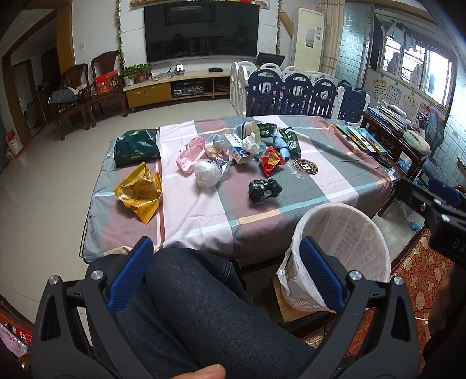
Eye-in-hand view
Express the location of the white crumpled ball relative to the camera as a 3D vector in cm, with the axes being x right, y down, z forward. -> (-4.1, -3.0, 41.0)
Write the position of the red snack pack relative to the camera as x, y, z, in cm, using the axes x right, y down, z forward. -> (13.2, -7.9, 50.3)
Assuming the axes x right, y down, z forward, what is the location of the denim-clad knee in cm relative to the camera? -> (-2.9, 16.2, 20.4)
